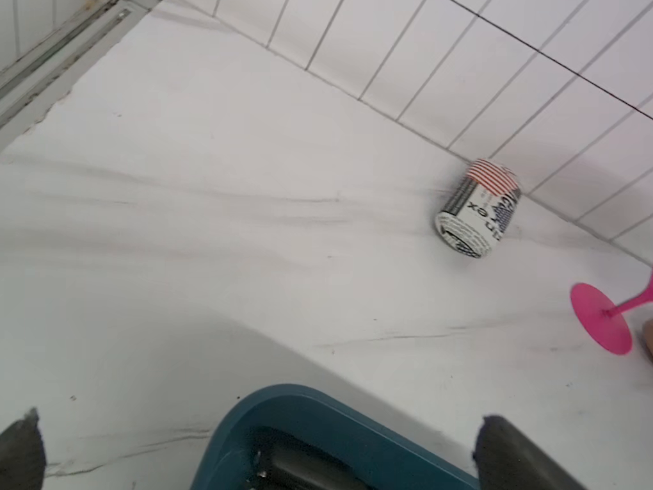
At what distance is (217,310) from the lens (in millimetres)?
301

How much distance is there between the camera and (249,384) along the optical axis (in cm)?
28.9

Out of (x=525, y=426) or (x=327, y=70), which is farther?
(x=327, y=70)

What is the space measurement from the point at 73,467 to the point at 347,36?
18.77 inches

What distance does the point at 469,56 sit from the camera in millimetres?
510

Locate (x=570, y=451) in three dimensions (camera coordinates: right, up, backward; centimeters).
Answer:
(19.1, -15.3, -41.4)

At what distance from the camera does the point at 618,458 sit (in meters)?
0.439

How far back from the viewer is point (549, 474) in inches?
3.41

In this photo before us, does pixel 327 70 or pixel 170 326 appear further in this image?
pixel 327 70

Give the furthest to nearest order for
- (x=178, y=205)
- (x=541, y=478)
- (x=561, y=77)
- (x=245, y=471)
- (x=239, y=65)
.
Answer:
(x=561, y=77) > (x=239, y=65) > (x=178, y=205) > (x=245, y=471) > (x=541, y=478)

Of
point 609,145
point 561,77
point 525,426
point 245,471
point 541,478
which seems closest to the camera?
point 541,478

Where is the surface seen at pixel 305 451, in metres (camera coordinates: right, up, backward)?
(-0.015, -0.109, -0.263)

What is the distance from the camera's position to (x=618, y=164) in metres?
0.581

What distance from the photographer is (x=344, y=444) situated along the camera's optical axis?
0.864 ft

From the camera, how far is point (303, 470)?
0.257 meters

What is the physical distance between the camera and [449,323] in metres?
0.414

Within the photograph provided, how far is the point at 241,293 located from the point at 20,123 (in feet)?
0.675

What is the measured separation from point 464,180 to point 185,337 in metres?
0.337

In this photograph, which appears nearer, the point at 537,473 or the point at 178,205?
the point at 537,473

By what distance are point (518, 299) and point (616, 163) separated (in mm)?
233

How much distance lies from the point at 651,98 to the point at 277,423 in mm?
520

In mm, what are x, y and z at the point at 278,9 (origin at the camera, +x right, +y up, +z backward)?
(-59, 267, -494)

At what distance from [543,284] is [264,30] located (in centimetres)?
41.6
